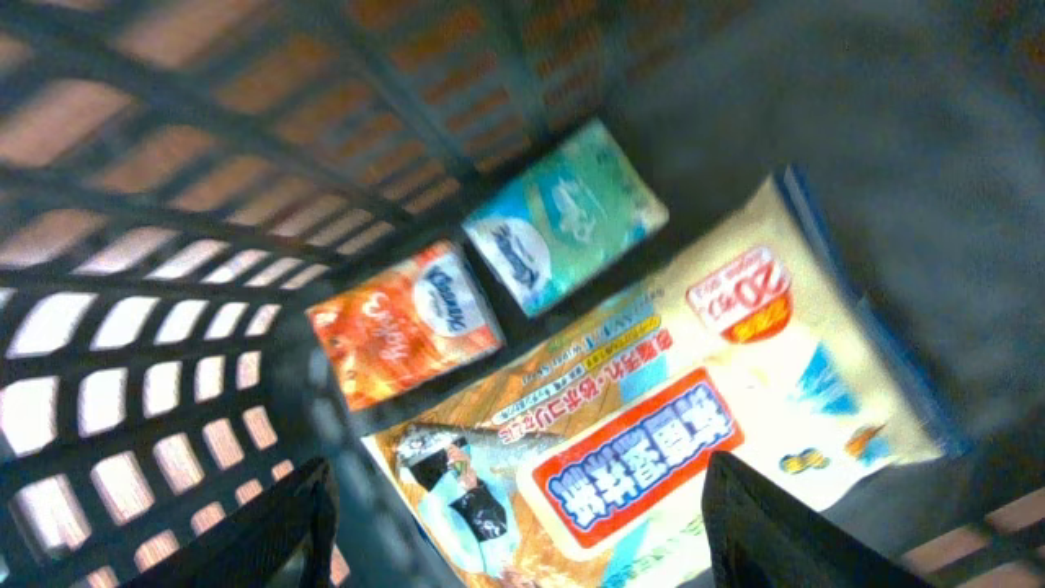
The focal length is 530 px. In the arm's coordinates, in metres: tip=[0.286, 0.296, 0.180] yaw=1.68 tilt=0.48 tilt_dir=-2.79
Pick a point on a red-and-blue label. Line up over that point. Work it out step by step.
Red-and-blue label: pixel (611, 476)
Spot straight below the gripper: (559, 380)
Offset right in the image ≈ 0.021 m
Offset up in the image ≈ -0.040 m
Image right, in the arm's axes = (cos(yaw), sin(yaw)) = (cos(1.68), sin(1.68)) = (-0.109, 0.994)
Image up, in the arm's axes = (-sin(yaw), cos(yaw)) = (-0.994, -0.109)
Move = offset right × image right + offset up × image up = 0.021 × (-0.109, 0.994) + (-0.040) × (-0.994, -0.109) = (0.037, 0.025) m
New position = tip + move = (0.286, 0.296) + (0.037, 0.025) = (0.323, 0.321) m
Length of the move = √(0.037² + 0.025²) = 0.045 m
Lined up before the move (within 0.02 m)? 0.045 ≥ 0.02, so no
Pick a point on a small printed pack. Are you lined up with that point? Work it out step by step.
Small printed pack: pixel (404, 327)
Spot straight below the gripper: (559, 380)
Offset right in the image ≈ -0.069 m
Offset up in the image ≈ 0.021 m
Image right, in the arm's axes = (cos(yaw), sin(yaw)) = (cos(1.68), sin(1.68)) = (-0.109, 0.994)
Image up, in the arm's axes = (-sin(yaw), cos(yaw)) = (-0.994, -0.109)
Move = offset right × image right + offset up × image up = -0.069 × (-0.109, 0.994) + 0.021 × (-0.994, -0.109) = (-0.013, -0.071) m
New position = tip + move = (0.286, 0.296) + (-0.013, -0.071) = (0.273, 0.225) m
Length of the move = √((-0.013)² + (-0.071)²) = 0.072 m
Lined up (within 0.02 m)? 0.072 ≥ 0.02, so no
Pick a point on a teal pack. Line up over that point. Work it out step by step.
Teal pack: pixel (575, 211)
Spot straight below the gripper: (559, 380)
Offset right in the image ≈ 0.006 m
Offset up in the image ≈ 0.071 m
Image right, in the arm's axes = (cos(yaw), sin(yaw)) = (cos(1.68), sin(1.68)) = (-0.109, 0.994)
Image up, in the arm's axes = (-sin(yaw), cos(yaw)) = (-0.994, -0.109)
Move = offset right × image right + offset up × image up = 0.006 × (-0.109, 0.994) + 0.071 × (-0.994, -0.109) = (-0.071, -0.002) m
New position = tip + move = (0.286, 0.296) + (-0.071, -0.002) = (0.215, 0.294) m
Length of the move = √((-0.071)² + (-0.002)²) = 0.071 m
Lined up before the move (within 0.02 m)? 0.071 ≥ 0.02, so no
